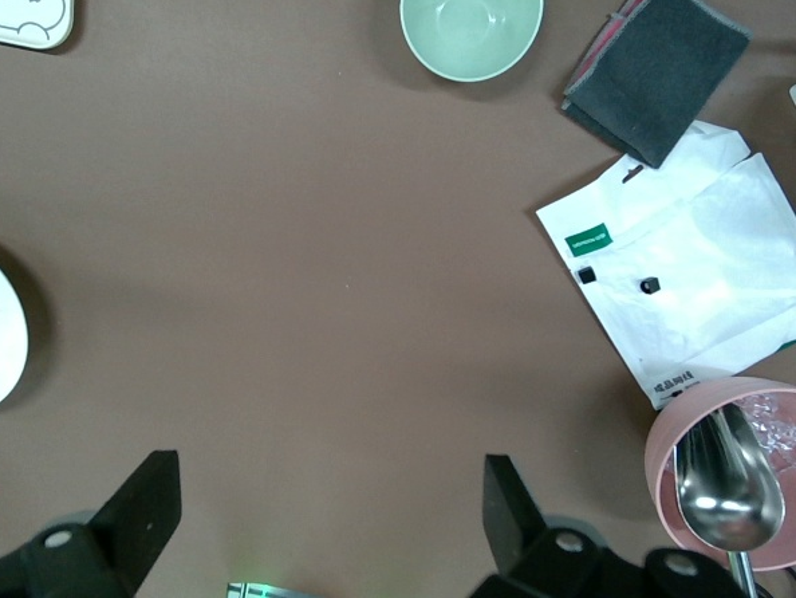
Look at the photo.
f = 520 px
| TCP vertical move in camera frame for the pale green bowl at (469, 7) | up |
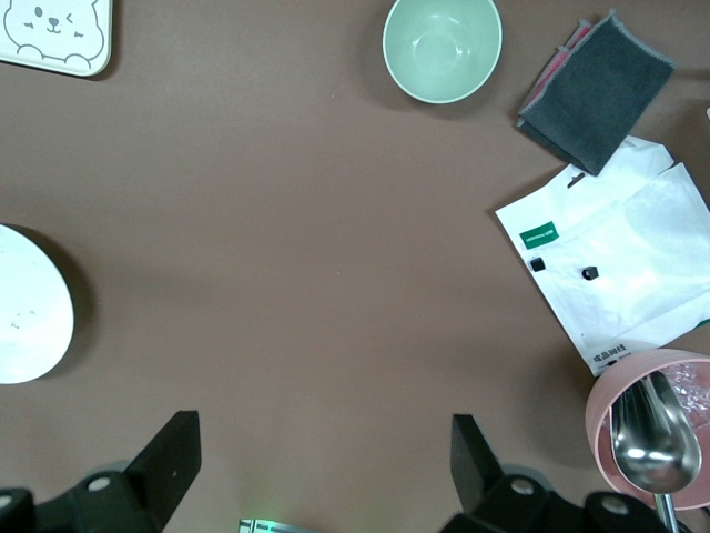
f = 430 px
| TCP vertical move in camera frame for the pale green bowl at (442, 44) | up |
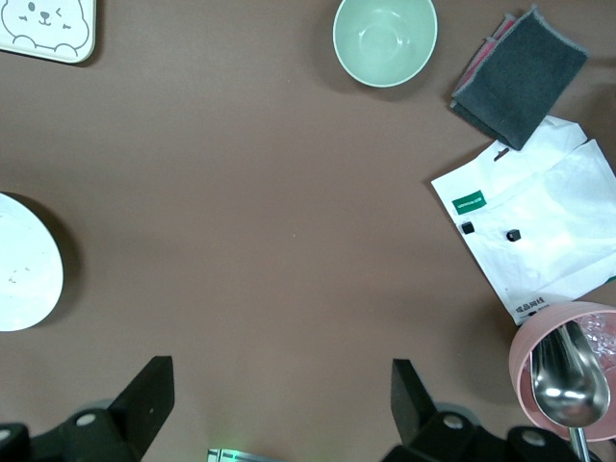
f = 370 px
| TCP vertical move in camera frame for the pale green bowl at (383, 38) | up |
